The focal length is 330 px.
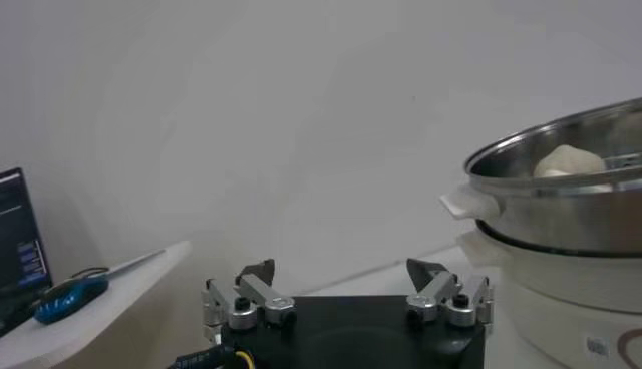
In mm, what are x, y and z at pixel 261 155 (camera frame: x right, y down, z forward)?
(-130, -65, 683)

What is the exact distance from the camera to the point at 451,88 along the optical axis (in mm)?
647

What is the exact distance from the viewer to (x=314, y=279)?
73.0cm

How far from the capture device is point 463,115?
2.152 ft

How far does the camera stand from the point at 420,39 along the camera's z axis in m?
0.63

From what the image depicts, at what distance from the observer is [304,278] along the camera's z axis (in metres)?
0.73

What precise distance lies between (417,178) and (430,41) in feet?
0.88

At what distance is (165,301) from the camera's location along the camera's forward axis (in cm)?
74.4

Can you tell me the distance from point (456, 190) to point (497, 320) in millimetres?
200

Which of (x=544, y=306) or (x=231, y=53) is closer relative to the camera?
(x=544, y=306)

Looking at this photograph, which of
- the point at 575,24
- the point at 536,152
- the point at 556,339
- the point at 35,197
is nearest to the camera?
the point at 556,339

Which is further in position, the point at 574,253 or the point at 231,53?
the point at 231,53

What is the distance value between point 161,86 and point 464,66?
0.61 metres

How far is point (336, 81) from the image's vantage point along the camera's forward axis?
65.3 cm

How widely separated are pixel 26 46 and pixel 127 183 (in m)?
0.33

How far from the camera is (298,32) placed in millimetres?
639

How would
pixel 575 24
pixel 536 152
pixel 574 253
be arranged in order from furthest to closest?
pixel 575 24, pixel 536 152, pixel 574 253

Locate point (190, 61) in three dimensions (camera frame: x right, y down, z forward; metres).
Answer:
(-0.267, -0.251, 0.654)

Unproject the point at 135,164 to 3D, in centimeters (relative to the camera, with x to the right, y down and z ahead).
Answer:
(-39.8, -4.8, 69.3)

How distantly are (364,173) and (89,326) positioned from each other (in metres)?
0.51

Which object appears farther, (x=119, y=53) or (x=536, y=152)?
(x=119, y=53)

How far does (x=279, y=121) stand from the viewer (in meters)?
0.67

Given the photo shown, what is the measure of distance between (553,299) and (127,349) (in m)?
0.86
